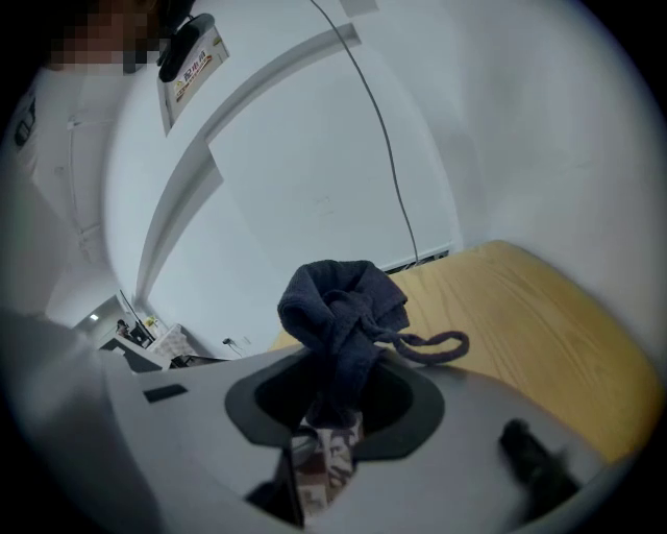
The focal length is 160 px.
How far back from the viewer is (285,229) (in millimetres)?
549

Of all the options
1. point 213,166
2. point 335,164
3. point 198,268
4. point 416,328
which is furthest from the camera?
point 198,268

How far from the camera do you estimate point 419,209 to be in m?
0.43

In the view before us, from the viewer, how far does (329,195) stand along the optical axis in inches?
18.32

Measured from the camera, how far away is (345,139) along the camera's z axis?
378mm

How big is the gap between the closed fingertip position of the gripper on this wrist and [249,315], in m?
1.05

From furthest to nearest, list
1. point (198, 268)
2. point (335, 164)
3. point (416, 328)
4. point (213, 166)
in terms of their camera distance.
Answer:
1. point (198, 268)
2. point (213, 166)
3. point (335, 164)
4. point (416, 328)

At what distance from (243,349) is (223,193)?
1303 mm

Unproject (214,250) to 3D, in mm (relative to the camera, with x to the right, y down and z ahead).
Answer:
(-709, -97, 791)

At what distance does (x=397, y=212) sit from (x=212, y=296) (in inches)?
50.95

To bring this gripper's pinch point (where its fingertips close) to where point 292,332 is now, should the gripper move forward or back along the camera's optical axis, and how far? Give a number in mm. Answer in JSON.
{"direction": "back", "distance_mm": 18}

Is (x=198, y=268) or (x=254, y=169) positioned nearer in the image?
(x=254, y=169)

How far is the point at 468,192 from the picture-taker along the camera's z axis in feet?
1.07

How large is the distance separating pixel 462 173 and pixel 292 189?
0.50 m

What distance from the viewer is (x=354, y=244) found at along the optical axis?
523 mm

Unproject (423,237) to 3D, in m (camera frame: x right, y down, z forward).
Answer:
(0.286, -0.097, 0.463)

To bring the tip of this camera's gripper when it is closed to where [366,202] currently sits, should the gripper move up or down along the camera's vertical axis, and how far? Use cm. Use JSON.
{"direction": "up", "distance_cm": 25.0}

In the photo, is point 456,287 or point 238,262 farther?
point 238,262

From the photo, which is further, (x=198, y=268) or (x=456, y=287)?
(x=198, y=268)

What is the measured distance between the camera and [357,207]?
0.47m

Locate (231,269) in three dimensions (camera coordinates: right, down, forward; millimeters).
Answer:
(-591, 13, 811)

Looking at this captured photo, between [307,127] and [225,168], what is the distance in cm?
35.3

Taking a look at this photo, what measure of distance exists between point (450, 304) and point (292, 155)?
1.846 ft

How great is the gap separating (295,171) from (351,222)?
0.24 metres

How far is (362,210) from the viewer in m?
0.47

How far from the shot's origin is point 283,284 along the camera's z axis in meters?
0.67

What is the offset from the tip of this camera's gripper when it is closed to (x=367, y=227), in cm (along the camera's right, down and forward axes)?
(11.1, -17.9, 38.3)
